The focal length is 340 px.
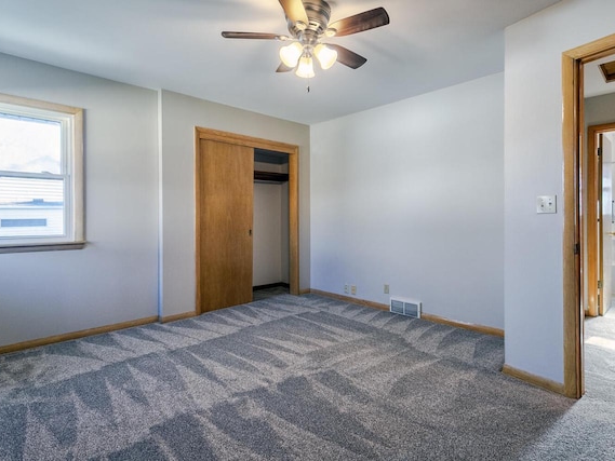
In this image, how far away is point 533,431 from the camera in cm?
175

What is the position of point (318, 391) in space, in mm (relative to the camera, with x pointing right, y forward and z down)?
(75, 2231, 1069)

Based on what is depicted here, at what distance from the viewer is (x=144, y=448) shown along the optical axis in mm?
1714

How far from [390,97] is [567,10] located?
6.38ft

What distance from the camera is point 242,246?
4.58 m

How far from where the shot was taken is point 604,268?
3.85 metres

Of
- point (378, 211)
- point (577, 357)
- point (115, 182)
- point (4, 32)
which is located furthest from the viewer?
point (378, 211)

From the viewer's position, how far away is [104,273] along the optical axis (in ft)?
11.4

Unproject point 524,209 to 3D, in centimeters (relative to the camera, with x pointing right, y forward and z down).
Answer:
(150, 225, -14)

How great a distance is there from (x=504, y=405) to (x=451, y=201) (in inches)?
81.8

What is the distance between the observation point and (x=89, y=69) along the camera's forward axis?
3.25m

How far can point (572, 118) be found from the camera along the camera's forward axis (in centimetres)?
202

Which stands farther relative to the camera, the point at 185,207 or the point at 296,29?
the point at 185,207

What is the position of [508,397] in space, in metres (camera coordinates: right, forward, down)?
(1.28, 2.08, 1.06)

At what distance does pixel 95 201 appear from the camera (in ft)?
11.2

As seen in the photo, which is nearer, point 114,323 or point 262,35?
point 262,35

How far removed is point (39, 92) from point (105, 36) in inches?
40.7

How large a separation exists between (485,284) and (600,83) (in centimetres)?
235

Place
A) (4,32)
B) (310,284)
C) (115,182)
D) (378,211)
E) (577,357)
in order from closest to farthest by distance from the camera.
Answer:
1. (577,357)
2. (4,32)
3. (115,182)
4. (378,211)
5. (310,284)

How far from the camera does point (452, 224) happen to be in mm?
3515

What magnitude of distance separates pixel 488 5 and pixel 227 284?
12.6 feet

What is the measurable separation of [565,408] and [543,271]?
823 millimetres

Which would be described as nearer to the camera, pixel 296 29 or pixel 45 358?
pixel 296 29
